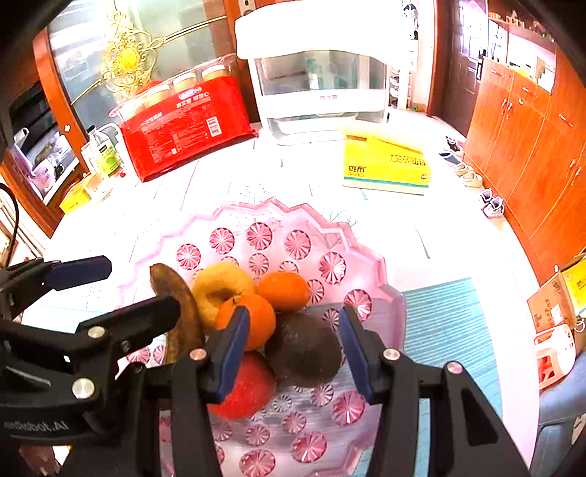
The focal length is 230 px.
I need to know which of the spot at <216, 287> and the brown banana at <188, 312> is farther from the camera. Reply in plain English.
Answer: The spot at <216, 287> is more distant.
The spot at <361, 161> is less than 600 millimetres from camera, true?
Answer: Yes.
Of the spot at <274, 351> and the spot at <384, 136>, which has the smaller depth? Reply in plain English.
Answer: Should be the spot at <274, 351>.
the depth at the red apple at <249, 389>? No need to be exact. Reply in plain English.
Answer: 132 millimetres from the camera.
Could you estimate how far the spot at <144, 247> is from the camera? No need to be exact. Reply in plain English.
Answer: The spot at <144, 247> sits about 308 millimetres away.
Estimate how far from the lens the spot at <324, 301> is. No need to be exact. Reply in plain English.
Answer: 202 millimetres from the camera.
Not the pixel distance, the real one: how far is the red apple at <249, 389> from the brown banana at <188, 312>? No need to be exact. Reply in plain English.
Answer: It comes to 72 millimetres.
